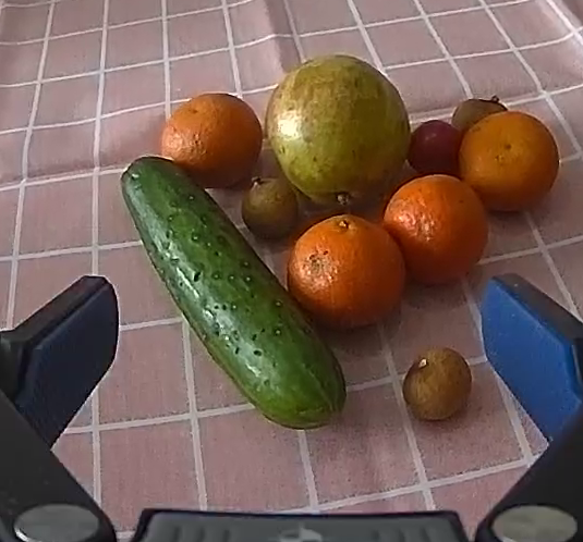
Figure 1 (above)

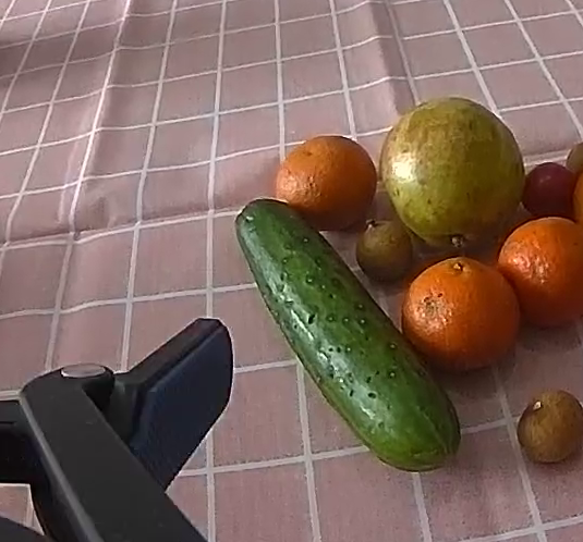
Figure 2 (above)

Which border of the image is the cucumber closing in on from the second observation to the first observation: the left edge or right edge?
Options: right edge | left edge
left edge
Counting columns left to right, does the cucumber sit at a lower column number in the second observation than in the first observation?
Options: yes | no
no
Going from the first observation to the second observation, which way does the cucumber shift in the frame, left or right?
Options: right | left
right
